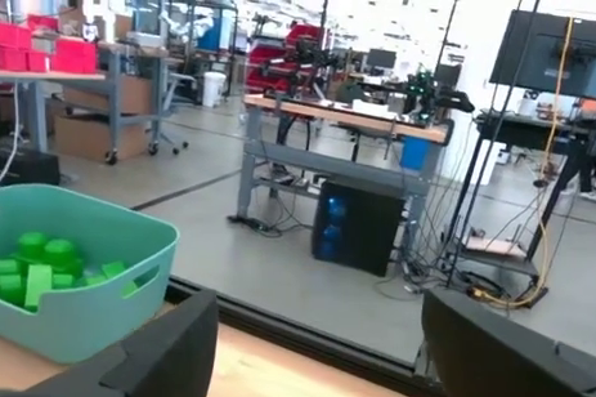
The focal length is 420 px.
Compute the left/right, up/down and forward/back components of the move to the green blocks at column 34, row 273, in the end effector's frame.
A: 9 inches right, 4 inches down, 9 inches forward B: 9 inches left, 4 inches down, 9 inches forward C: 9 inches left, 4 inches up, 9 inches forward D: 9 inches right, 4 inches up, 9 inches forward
B
